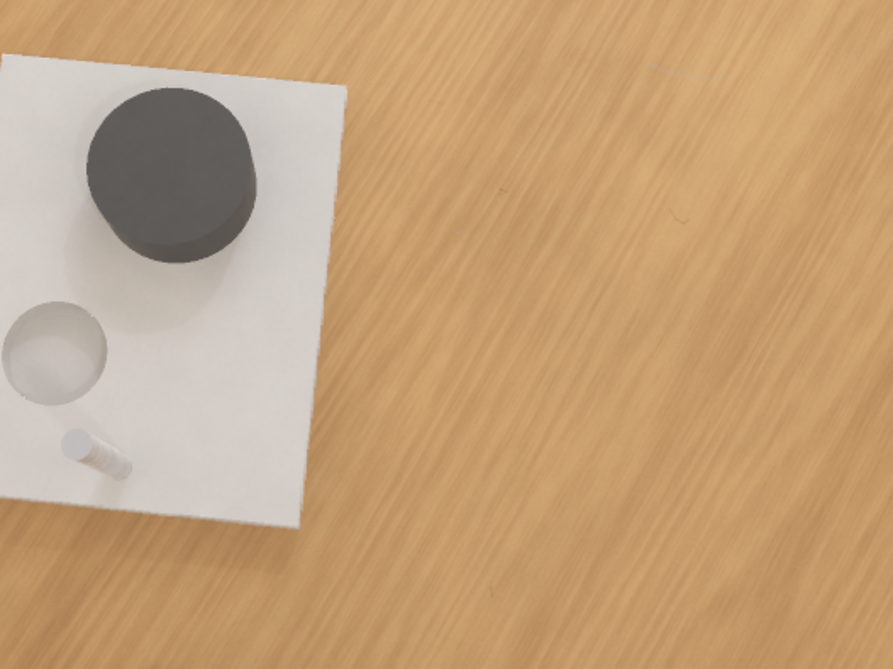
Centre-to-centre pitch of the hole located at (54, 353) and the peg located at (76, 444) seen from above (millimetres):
40
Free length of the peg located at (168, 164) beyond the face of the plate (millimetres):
23
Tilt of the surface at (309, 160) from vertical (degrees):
90
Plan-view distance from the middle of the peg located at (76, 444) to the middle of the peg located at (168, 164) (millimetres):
88
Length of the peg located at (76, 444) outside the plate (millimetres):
62
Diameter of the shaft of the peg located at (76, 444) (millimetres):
8
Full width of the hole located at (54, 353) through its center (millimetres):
32
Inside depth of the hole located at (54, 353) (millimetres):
10
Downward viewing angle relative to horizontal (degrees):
78
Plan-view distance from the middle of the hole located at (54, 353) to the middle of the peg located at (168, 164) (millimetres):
64
